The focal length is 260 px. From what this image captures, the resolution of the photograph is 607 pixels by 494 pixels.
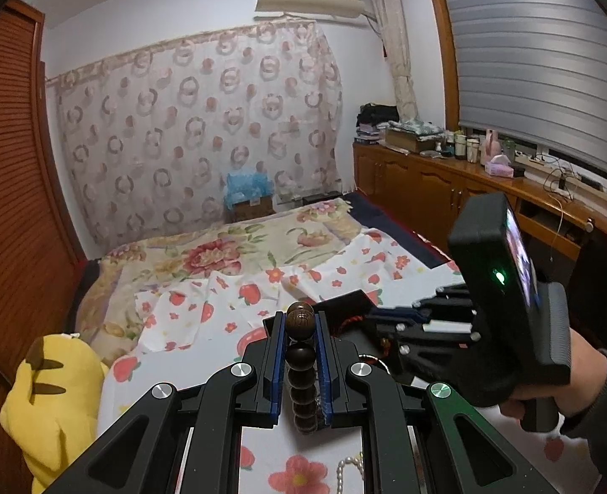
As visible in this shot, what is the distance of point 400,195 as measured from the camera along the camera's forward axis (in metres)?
1.809

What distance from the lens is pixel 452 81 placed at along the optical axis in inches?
54.92

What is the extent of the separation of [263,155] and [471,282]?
6.681 feet

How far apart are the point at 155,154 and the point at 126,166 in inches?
9.90

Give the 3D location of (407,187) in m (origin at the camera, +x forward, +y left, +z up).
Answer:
(1.701, -0.735, 0.423)

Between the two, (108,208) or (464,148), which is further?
(108,208)

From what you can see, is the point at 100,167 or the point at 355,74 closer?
the point at 100,167

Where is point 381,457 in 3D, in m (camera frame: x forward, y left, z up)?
(0.043, -0.018, -0.048)

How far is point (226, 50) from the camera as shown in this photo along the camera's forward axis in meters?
1.467

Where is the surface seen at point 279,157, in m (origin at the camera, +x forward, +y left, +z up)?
(1.999, 0.191, 0.719)

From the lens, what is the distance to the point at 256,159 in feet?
6.417

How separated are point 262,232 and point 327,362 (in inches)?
46.48

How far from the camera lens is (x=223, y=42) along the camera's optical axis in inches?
56.11

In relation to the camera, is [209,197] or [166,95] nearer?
[166,95]

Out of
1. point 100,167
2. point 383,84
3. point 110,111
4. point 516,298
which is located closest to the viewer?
point 516,298

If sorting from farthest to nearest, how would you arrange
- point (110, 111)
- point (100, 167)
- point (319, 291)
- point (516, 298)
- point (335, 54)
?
point (335, 54)
point (100, 167)
point (110, 111)
point (319, 291)
point (516, 298)

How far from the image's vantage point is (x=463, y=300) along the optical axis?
0.182m

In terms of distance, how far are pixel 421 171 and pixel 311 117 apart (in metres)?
0.971

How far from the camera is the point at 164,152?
1.636 metres

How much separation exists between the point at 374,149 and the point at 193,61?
5.152 feet

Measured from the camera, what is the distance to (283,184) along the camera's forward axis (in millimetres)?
2092

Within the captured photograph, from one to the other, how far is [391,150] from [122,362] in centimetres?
192.0

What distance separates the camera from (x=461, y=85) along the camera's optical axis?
1.377 m
